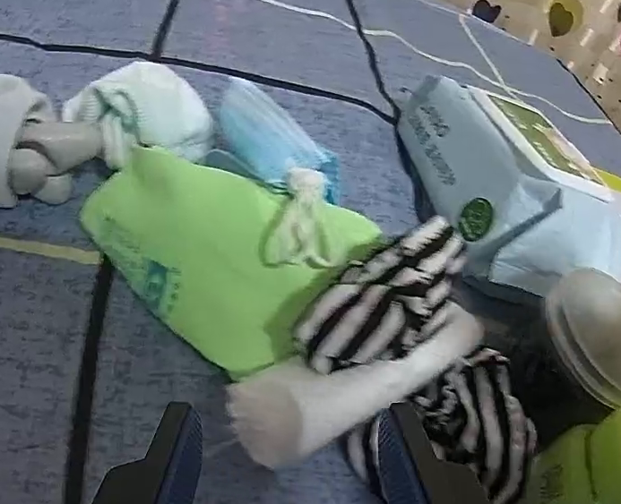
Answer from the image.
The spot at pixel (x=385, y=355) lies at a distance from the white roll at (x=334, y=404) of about 2.2 cm.
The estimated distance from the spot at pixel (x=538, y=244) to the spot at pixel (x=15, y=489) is 24.3 cm.
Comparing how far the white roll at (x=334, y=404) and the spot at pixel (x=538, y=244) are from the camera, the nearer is the white roll at (x=334, y=404).
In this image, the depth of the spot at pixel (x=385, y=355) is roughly 17.1 cm.
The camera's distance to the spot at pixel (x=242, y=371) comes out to 18.9 cm.
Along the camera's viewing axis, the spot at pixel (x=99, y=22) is 32.7 cm out.
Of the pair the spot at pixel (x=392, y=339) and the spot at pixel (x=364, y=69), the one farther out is the spot at pixel (x=364, y=69).
